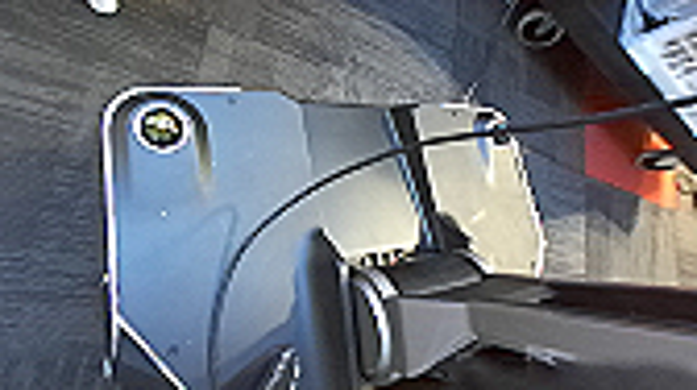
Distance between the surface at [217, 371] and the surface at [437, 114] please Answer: Approximately 50.0 cm.
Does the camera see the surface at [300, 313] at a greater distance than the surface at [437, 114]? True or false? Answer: False.
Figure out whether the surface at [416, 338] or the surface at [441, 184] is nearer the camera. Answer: The surface at [416, 338].
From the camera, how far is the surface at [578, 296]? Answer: Approximately 31.6 cm.
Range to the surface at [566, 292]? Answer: Approximately 32.6 cm.
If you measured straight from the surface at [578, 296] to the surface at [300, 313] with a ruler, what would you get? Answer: Approximately 28.3 cm.
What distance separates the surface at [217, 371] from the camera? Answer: Approximately 38.5 cm.
